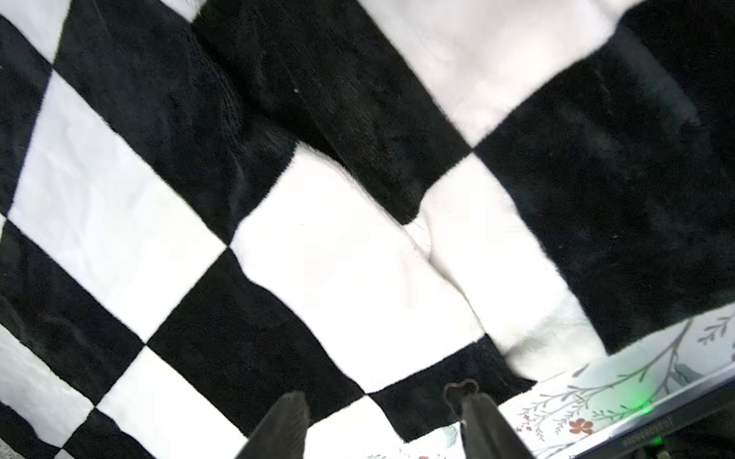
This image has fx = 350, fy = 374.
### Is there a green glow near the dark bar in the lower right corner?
Yes, there is.

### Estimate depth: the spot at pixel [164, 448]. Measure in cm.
41.6

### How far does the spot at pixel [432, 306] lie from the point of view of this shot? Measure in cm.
22.0

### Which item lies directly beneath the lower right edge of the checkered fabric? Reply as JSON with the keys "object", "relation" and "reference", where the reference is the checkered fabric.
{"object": "white fabric with a floral print", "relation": "under", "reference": "checkered fabric"}

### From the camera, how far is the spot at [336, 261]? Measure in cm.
22.8

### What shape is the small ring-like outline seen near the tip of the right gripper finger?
Roughly a heart

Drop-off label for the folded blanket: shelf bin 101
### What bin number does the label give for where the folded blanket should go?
The label says the folded blanket should go in bin 101.

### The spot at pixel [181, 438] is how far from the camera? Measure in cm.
39.4

